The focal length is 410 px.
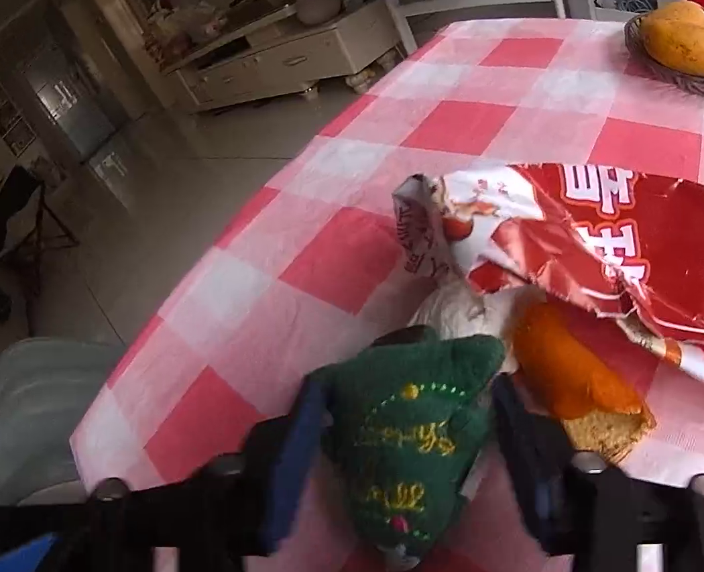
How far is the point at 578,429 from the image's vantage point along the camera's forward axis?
0.101 meters

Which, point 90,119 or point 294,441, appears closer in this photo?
point 294,441

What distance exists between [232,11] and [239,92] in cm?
43.0

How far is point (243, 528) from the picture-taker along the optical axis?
6.5cm

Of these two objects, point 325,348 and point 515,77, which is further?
point 515,77

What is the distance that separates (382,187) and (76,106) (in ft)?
15.561

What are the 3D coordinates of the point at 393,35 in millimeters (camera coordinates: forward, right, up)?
(1350, 131, 948)

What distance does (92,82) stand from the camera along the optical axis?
330.5cm

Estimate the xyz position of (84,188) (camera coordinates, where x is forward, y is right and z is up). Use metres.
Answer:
(2.976, -2.360, 0.829)

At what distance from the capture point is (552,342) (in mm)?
115

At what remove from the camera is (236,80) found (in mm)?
1811

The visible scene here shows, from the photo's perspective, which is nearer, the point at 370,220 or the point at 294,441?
the point at 294,441

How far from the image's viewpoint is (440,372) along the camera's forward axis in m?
0.104

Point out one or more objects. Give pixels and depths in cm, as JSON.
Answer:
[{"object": "green knitted pouch", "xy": [414, 438], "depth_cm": 9.5}]

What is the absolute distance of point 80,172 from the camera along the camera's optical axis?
3.555m

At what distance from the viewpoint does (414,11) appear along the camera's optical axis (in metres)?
1.193

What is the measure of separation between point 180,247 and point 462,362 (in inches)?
53.55
